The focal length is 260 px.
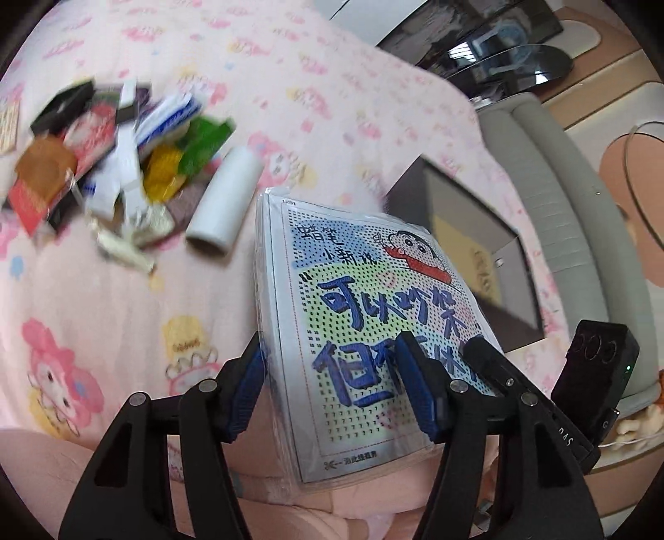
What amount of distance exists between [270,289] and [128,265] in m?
0.135

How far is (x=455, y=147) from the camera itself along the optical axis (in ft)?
2.185

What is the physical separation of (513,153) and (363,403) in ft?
4.053

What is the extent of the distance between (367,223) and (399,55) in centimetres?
193.5

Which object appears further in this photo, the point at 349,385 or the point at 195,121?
the point at 195,121

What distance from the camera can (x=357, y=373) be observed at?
4.58 inches

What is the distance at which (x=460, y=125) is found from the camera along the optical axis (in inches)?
32.32

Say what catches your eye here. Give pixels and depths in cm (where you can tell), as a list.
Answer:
- white roll [226, 204]: 18.9 cm
- pink blanket [104, 299]
- black box [415, 195]: 32.4 cm

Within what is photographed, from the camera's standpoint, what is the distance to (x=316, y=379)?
0.356 ft

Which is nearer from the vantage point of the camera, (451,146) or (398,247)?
(398,247)

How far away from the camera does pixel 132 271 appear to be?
15.8 cm

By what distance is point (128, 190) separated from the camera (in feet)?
0.451

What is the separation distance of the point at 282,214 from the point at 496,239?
0.479 metres

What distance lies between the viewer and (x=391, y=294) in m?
0.157

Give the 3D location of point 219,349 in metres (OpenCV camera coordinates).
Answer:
(-0.089, 0.064, 0.185)

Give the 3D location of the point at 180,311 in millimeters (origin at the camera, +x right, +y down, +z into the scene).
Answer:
(-118, 33, 175)

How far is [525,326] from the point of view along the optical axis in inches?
11.17

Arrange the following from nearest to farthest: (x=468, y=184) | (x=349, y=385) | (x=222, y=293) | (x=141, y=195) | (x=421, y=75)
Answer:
(x=349, y=385)
(x=141, y=195)
(x=222, y=293)
(x=468, y=184)
(x=421, y=75)
